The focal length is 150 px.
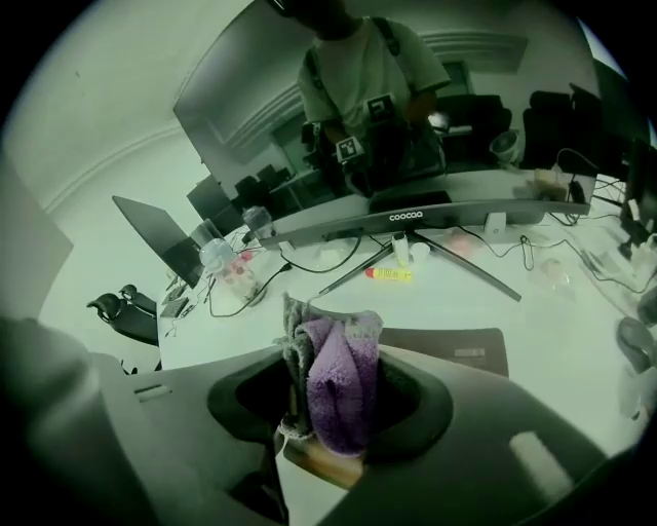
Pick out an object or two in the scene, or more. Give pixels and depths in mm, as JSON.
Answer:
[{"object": "purple cloth", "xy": [344, 374], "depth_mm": 64}]

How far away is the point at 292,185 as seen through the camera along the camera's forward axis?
21.6cm

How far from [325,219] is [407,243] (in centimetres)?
14.0

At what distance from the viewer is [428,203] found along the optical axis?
0.17 meters

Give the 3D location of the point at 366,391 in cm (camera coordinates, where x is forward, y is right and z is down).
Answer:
(6.9, 2.1, 6.8)

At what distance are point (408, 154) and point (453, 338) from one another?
0.22 m

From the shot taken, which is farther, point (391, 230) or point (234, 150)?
point (391, 230)

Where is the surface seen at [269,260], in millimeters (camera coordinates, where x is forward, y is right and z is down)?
(530, -210, -18)

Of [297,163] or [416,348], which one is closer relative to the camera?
[416,348]

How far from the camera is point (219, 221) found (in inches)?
31.99

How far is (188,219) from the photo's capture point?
1940 mm

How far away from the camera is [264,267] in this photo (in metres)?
0.50

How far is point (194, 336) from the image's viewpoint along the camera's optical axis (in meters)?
0.38

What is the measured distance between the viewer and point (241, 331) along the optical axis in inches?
12.56

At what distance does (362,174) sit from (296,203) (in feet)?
0.38

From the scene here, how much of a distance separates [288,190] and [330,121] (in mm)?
117

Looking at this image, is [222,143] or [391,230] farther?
[391,230]

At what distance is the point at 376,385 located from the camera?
0.07 meters
